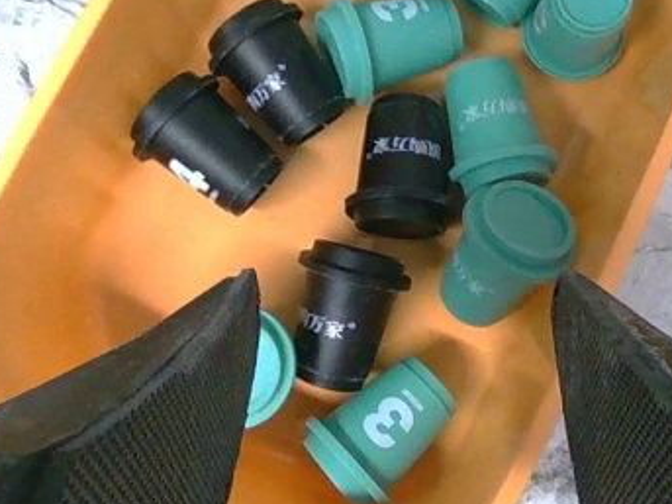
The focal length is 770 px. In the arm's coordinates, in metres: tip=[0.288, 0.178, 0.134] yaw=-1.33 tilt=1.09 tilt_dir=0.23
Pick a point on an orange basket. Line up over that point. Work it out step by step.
Orange basket: at (85, 244)
Spot straight below the gripper: (396, 328)
Gap right in the picture ≈ -0.103 m
Gap up in the picture ≈ 0.026 m
Picture right, in the arm's axes = (cos(yaw), sin(yaw)) = (cos(-1.33), sin(-1.33)) = (0.238, -0.971)
Picture up, in the arm's axes = (-sin(yaw), cos(yaw)) = (0.971, 0.238)
Move = gap right × picture right + gap up × picture up = -0.103 × (0.238, -0.971) + 0.026 × (0.971, 0.238) = (0.001, 0.106) m
Goal = tip + move = (0.288, 0.178) + (0.001, 0.106) = (0.289, 0.284) m
Length of the move = √(0.001² + 0.106²) = 0.106 m
Lined up before the move (within 0.02 m)? 0.106 ≥ 0.02, so no
